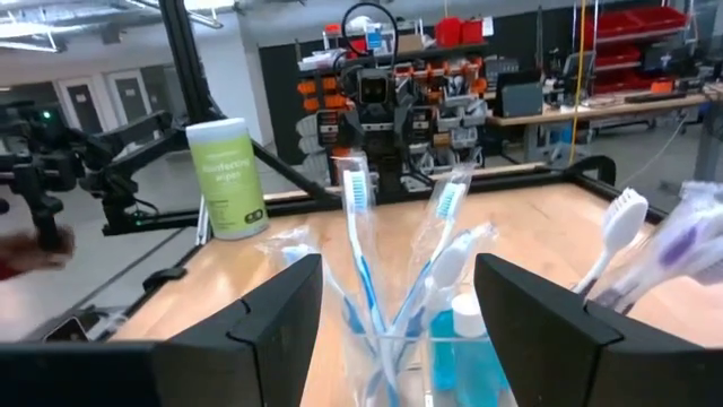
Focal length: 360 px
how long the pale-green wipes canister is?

20.9 cm

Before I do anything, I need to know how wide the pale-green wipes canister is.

10.2 cm

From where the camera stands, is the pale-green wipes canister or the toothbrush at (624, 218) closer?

the toothbrush

